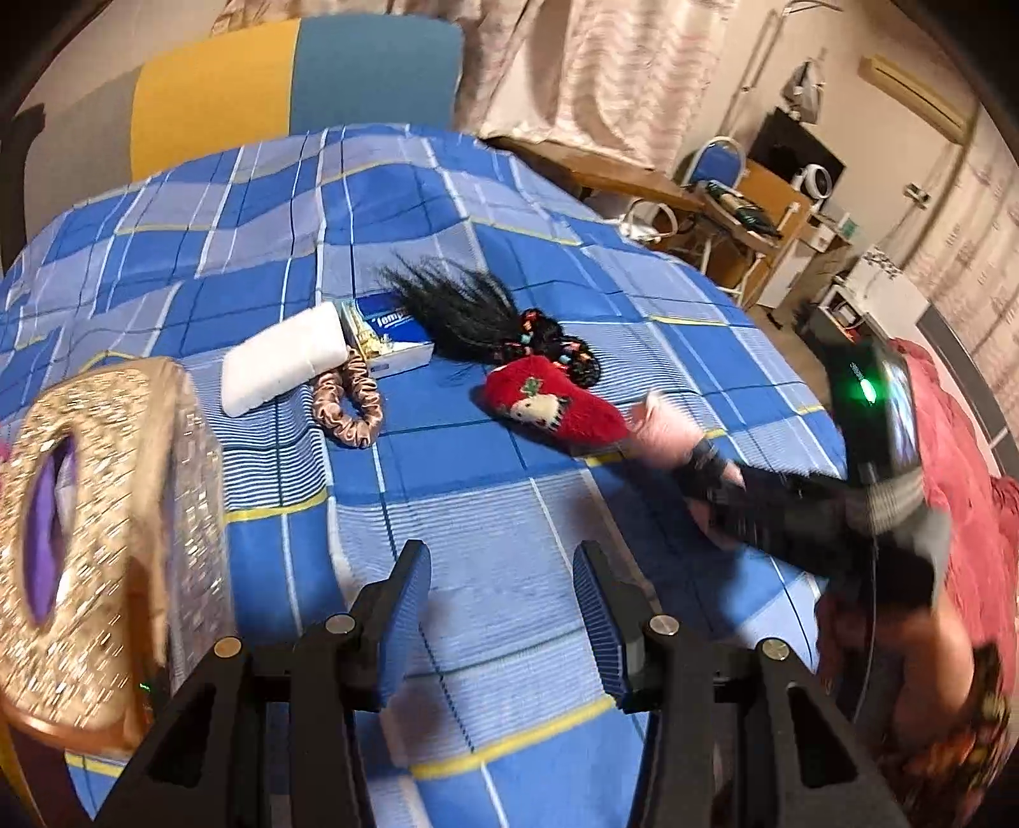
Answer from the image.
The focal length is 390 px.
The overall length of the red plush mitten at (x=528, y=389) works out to 101 millimeters.
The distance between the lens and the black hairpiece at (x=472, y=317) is 281 millimeters.
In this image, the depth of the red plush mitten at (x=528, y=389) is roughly 265 millimeters.
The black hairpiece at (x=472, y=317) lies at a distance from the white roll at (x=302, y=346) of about 125 millimeters.
